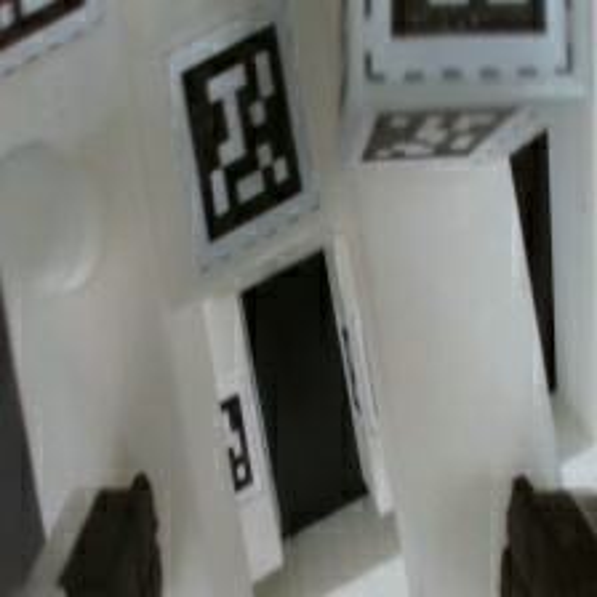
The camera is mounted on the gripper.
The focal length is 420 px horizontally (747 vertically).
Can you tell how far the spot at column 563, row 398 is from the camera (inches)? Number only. 8.8
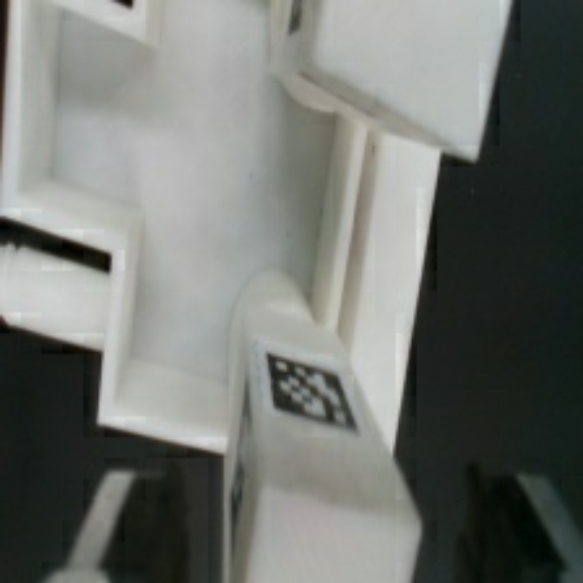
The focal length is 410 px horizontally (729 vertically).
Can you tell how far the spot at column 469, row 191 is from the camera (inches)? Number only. 6.6
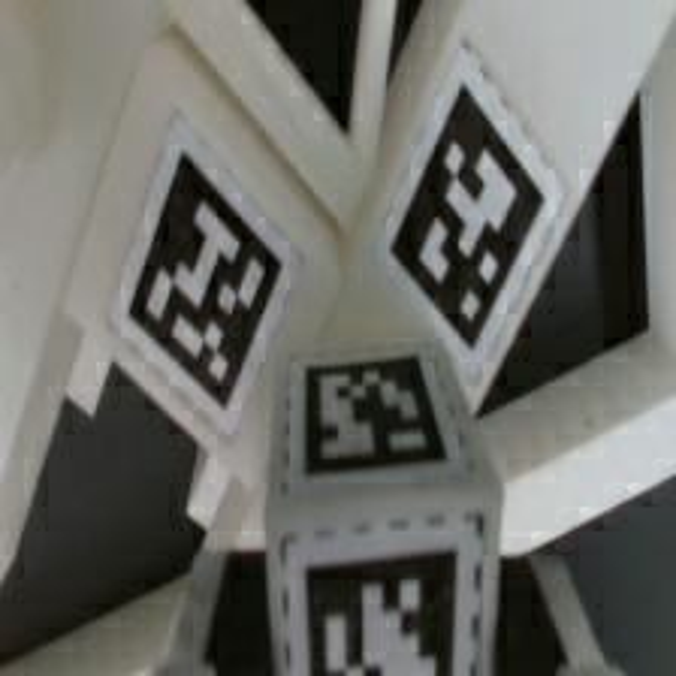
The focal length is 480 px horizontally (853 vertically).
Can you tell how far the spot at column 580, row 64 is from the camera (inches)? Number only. 3.4
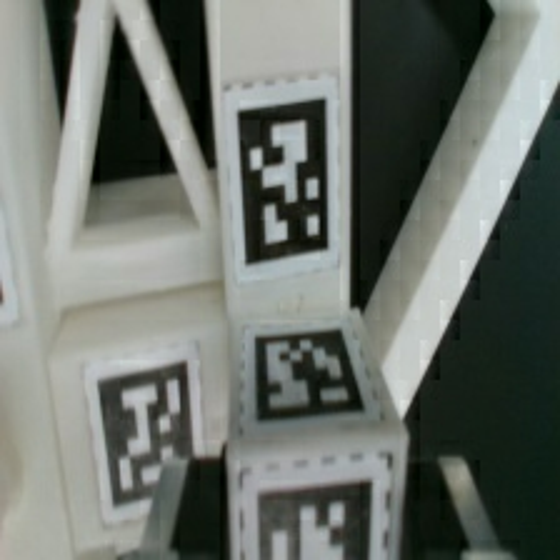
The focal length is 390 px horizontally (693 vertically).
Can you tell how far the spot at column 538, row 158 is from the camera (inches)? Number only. 8.3
